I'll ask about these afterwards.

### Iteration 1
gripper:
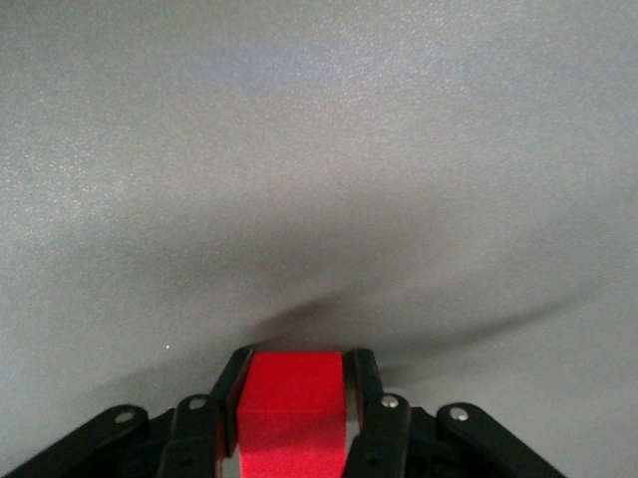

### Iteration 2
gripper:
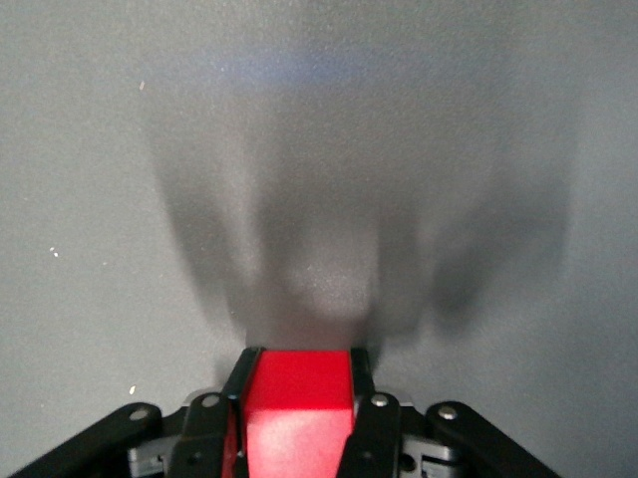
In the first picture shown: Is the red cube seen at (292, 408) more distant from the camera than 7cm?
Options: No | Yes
Yes
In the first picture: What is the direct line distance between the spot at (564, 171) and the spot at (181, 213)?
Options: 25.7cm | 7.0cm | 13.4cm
13.4cm
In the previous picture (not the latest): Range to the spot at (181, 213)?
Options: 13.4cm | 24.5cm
13.4cm
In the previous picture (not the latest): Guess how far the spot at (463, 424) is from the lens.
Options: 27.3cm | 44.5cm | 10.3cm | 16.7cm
10.3cm
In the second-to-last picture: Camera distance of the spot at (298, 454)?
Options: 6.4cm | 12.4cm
12.4cm
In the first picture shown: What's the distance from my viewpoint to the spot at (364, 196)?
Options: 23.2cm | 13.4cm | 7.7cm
13.4cm
